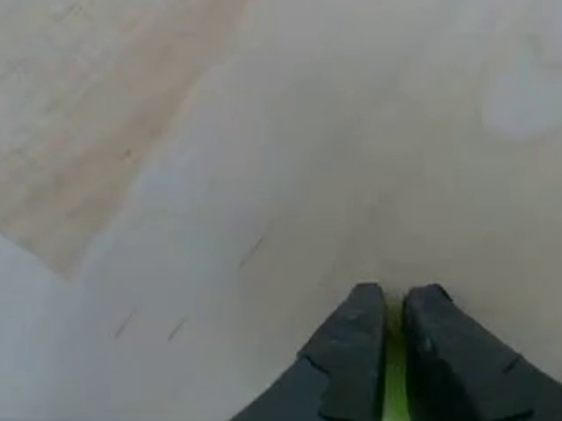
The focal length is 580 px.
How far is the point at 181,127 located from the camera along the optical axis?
11.3cm

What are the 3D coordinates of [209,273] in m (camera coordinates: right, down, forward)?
(-0.014, 0.013, 0.117)

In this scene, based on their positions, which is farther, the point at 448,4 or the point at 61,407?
the point at 61,407

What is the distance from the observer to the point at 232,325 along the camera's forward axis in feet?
0.387

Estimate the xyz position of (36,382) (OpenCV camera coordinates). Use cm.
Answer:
(-5.0, 3.5, 12.4)

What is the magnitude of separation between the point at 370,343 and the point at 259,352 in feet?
0.148

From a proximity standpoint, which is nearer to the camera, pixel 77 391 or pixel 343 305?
pixel 343 305

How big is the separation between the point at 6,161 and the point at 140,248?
0.030 m

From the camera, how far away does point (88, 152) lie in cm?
11.5

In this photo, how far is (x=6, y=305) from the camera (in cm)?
12.2

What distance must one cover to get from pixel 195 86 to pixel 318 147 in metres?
0.026

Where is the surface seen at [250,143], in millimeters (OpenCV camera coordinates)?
(-5, -13, 112)

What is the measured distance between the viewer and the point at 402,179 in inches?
4.33

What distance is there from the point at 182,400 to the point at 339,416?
0.228 ft

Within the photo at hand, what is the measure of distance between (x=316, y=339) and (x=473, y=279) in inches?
1.83

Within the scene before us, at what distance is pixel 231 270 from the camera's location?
0.116 m

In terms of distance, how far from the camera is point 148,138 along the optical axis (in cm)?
11.4

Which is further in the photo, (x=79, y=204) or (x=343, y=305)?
(x=79, y=204)

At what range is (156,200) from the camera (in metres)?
0.116

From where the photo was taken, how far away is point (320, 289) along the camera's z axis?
115 mm
